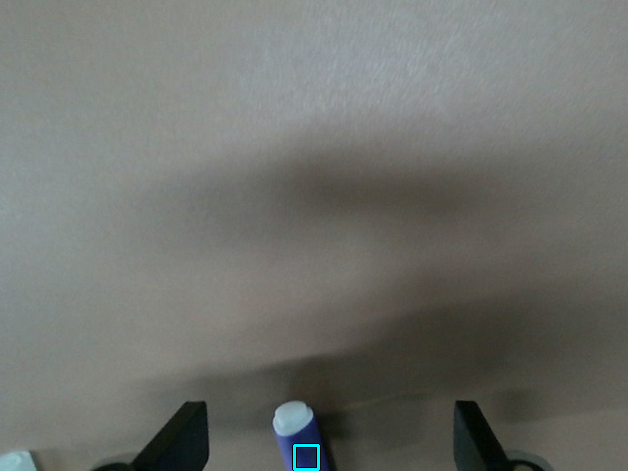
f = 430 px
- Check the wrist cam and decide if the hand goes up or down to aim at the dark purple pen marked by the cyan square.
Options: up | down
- down
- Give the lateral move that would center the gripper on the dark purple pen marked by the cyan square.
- 0.8 centimetres to the left
